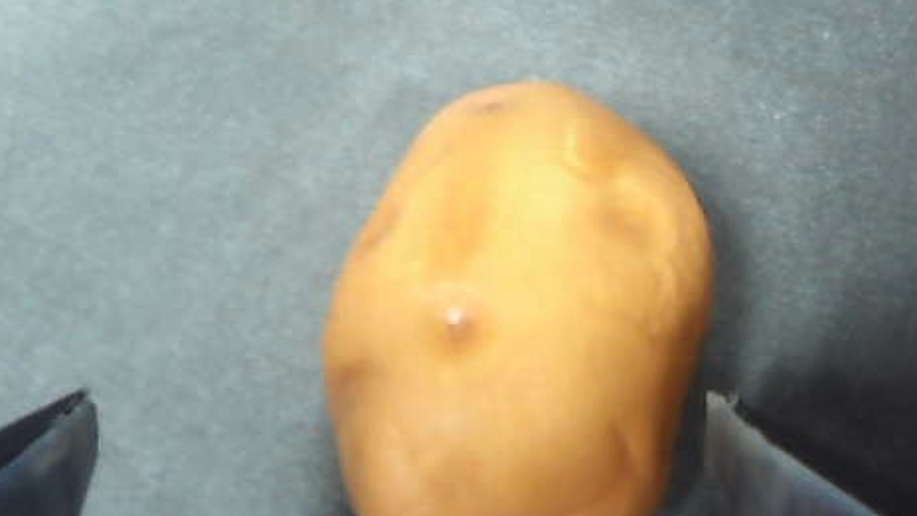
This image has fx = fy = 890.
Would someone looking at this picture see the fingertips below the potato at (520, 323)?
Yes

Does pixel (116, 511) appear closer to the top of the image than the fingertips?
No

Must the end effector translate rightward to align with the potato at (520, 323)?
Yes

